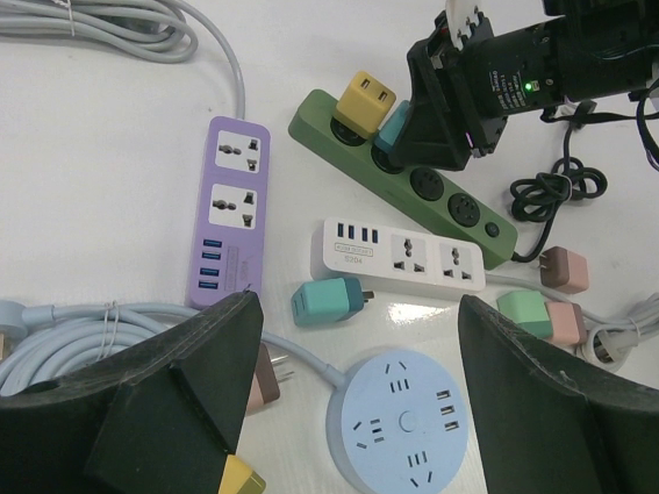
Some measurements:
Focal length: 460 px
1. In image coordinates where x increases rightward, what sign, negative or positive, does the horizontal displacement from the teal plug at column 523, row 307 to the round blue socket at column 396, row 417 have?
negative
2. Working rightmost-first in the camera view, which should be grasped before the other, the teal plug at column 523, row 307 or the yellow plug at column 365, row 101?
the teal plug
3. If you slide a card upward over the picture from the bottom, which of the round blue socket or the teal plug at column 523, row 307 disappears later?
the teal plug
